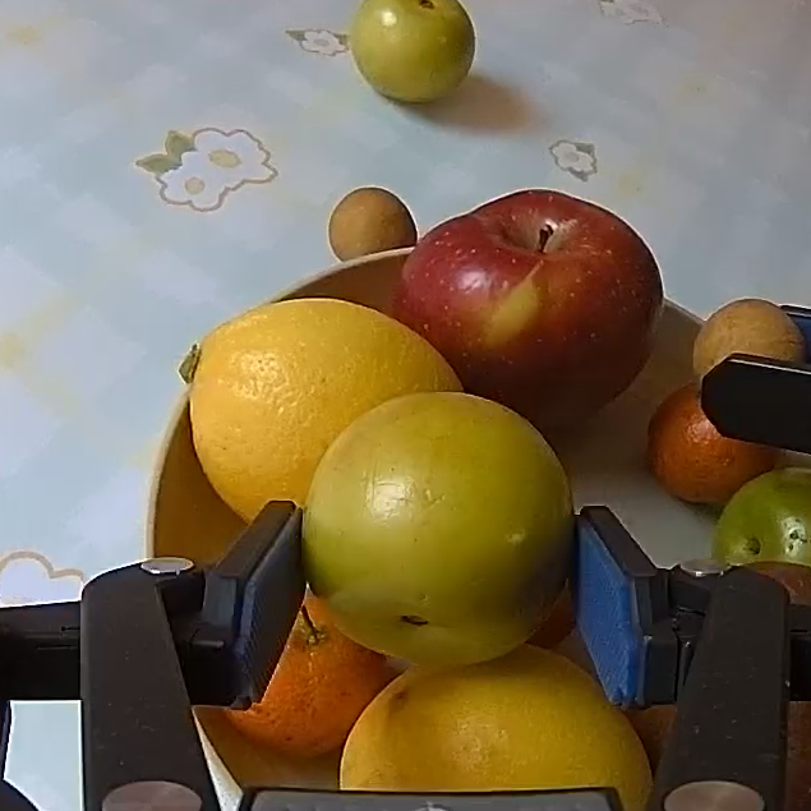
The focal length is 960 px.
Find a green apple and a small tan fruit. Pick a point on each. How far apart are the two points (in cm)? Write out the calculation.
Green apple: pixel (439, 503), depth ~ 13.2 cm
Small tan fruit: pixel (369, 221), depth ~ 28.5 cm
Gap in the image plane ~ 5.5 cm
Depth gap = 28.5 - 13.2 = 15.3 cm
Straight-line distance = sqrt(gap in the image plane**2 + depth gap**2) = sqrt(5.5**2 + 15.3**2) = 16.3 cm
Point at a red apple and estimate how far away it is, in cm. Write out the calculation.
Pixel: (539, 295)
Opposite edges: (459, 217), (627, 387)
Apparent size = sqrt((627 - 459)**2 + (387 - 217)**2) = 239 px
Real size ~ 6.1 cm
Depth = focal length * real size / apparent size = 960 * 6.1 / 239 = 24.5 cm
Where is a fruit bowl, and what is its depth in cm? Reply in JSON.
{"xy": [603, 457], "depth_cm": 26.6}
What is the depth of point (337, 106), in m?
0.36
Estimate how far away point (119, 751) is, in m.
0.07
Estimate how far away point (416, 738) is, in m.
0.14
